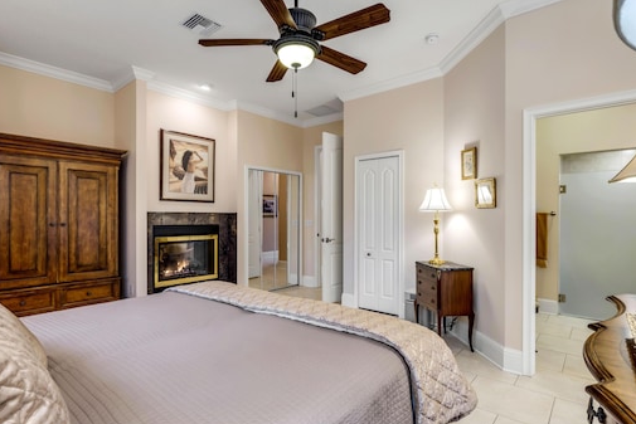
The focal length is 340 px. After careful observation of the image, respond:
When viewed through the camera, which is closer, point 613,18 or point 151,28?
point 613,18

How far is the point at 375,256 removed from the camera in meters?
4.28

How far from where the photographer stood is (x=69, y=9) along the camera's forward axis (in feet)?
9.10

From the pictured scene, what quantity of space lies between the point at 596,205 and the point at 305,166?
4021mm

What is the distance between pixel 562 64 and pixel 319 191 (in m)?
3.72

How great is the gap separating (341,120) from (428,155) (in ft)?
6.65

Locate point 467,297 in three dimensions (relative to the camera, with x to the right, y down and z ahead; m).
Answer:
(1.38, 0.80, 3.14)

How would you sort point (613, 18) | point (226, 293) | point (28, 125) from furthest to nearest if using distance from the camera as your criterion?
point (28, 125) → point (226, 293) → point (613, 18)

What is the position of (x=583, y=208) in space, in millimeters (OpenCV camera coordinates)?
(3150, -35, 4118)

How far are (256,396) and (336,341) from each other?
527 millimetres

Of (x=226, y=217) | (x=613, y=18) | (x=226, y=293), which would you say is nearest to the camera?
(x=613, y=18)

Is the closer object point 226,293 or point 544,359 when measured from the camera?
point 226,293

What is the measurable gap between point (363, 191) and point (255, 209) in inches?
71.6

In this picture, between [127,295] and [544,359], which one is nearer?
[544,359]

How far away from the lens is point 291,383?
1.07 m

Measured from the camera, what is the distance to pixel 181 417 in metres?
0.87

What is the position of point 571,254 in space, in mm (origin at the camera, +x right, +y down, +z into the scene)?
(3079, 532, 4195)

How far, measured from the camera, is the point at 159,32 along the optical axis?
311 cm

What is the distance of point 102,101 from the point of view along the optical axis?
4174 mm

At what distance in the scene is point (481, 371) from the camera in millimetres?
2683

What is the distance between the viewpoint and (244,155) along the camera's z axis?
4.97 metres

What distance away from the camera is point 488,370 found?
2.70 m

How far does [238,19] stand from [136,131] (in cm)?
183
